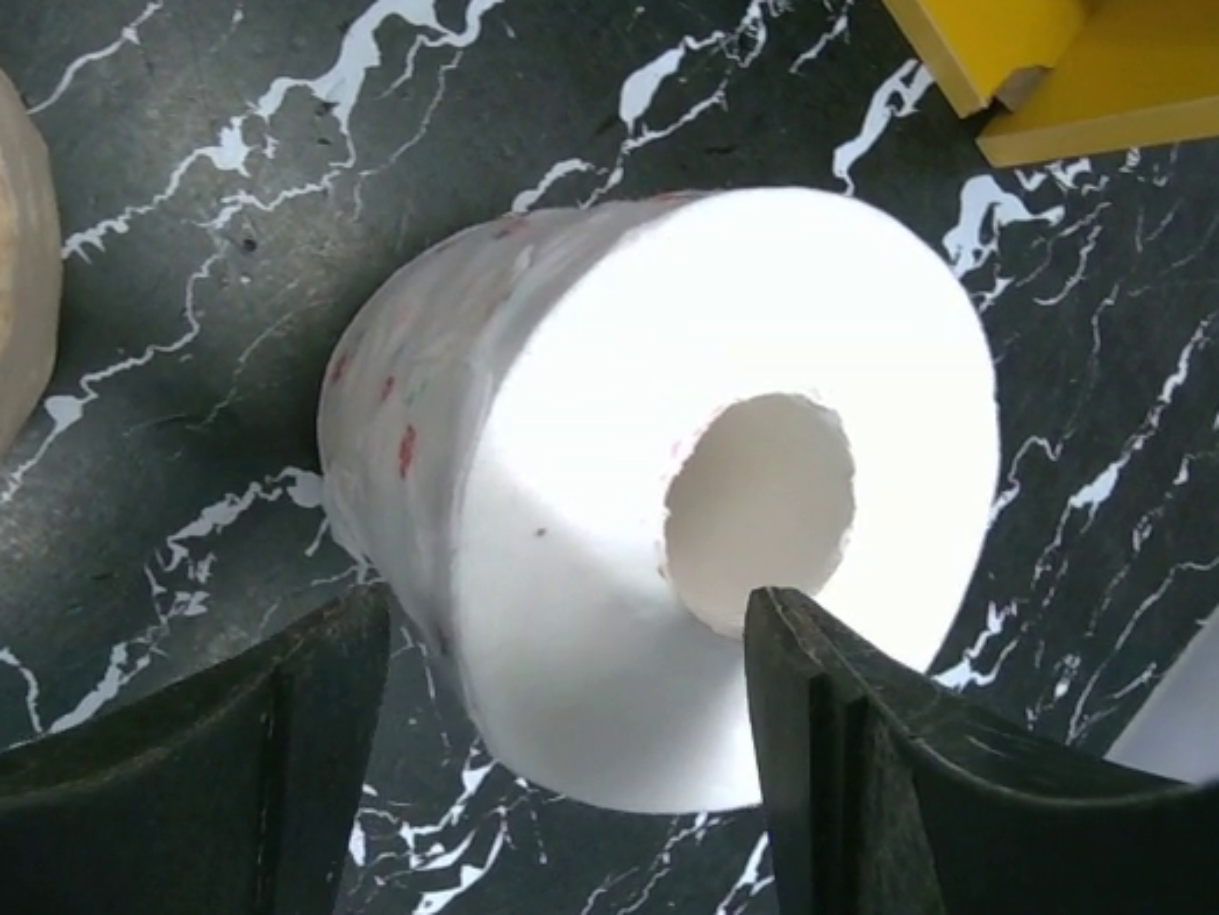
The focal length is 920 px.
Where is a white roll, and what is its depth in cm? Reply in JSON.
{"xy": [610, 420], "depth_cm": 13.2}
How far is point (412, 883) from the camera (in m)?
0.266
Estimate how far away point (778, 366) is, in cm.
14.0
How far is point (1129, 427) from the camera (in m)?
0.364
